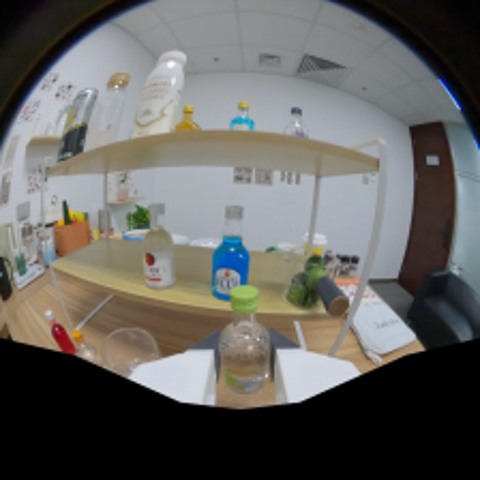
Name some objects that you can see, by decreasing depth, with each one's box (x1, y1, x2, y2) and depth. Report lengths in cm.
1. small yellow bottle: [176, 105, 201, 131]; 25.2 cm
2. wooden two-tier shelf: [47, 131, 386, 317]; 24.3 cm
3. clear glass liquor bottle: [229, 101, 255, 131]; 23.8 cm
4. clear glass liquor bottle: [283, 107, 309, 137]; 23.7 cm
5. clear glass liquor bottle: [141, 204, 176, 289]; 19.3 cm
6. clear glass liquor bottle: [212, 206, 251, 300]; 18.5 cm
7. clear glass bowl: [101, 328, 161, 377]; 15.0 cm

